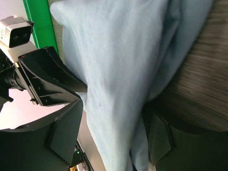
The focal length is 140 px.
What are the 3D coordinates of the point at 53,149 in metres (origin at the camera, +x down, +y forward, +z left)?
(0.037, 0.080, 0.035)

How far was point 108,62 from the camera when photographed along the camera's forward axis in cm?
13.8

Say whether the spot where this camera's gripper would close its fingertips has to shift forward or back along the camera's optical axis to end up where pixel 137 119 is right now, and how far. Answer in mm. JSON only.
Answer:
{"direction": "back", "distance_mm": 20}

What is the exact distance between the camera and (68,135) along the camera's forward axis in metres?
0.103

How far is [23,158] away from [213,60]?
4.31 inches

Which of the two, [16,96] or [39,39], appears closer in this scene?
[39,39]

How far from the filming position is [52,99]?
271mm

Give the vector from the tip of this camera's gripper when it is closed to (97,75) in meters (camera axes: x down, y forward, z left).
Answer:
(-0.030, 0.016, 0.018)

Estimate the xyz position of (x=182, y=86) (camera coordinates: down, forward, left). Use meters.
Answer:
(0.001, 0.105, -0.051)

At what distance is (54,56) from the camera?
283 mm

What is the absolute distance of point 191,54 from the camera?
0.303 feet

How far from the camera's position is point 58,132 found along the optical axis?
8.5 cm

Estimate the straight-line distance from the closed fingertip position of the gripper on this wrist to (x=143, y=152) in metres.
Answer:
0.065

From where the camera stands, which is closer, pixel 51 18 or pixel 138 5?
pixel 138 5

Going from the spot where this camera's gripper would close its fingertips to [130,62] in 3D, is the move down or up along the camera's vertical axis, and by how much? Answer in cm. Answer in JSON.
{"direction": "up", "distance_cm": 3.7}

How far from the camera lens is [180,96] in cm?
10.8

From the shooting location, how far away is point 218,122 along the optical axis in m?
0.089

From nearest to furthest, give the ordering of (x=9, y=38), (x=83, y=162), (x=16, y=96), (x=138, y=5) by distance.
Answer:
(x=138, y=5), (x=9, y=38), (x=83, y=162), (x=16, y=96)

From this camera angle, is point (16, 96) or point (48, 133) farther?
point (16, 96)

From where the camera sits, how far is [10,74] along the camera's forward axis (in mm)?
282

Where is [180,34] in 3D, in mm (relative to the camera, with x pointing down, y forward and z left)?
(-34, 93, -44)

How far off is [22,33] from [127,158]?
26.0 centimetres

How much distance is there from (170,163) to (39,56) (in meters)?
0.279

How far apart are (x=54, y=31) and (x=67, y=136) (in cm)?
47.1

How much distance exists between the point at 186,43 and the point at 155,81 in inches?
1.47

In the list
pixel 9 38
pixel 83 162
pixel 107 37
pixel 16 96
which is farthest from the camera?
pixel 16 96

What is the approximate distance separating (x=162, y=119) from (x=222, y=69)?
1.77 inches
